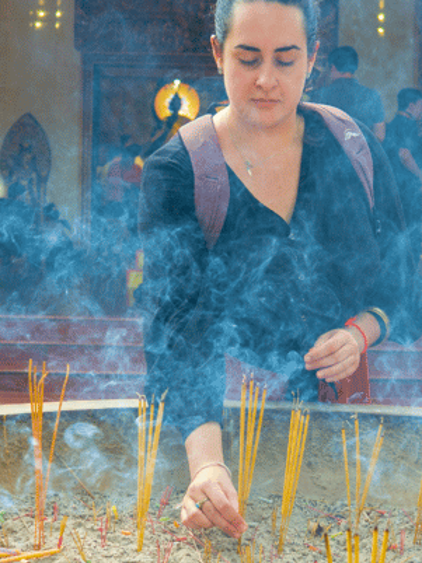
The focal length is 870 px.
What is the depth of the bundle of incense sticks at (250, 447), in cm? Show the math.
Edge pixels: (255, 380), (241, 513)
True size ≈ 25.0 cm
Size in pixels = √((255 - 241)² + (513 - 380)²) = 134 px
Distance = focal length · true size / size in pixels = 870 · 25.0 / 134 = 162.3 cm
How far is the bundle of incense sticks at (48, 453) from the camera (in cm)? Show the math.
Edge pixels: (66, 366), (42, 548)
True size ≈ 33.3 cm
Size in pixels = √((66 - 42)² + (548 - 366)²) = 184 px
Distance = focal length · true size / size in pixels = 870 · 33.3 / 184 = 157.5 cm
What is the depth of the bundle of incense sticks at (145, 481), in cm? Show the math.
Edge pixels: (151, 398), (143, 547)
True size ≈ 27.3 cm
Size in pixels = √((151 - 143)² + (547 - 398)²) = 149 px
Distance = focal length · true size / size in pixels = 870 · 27.3 / 149 = 159.4 cm
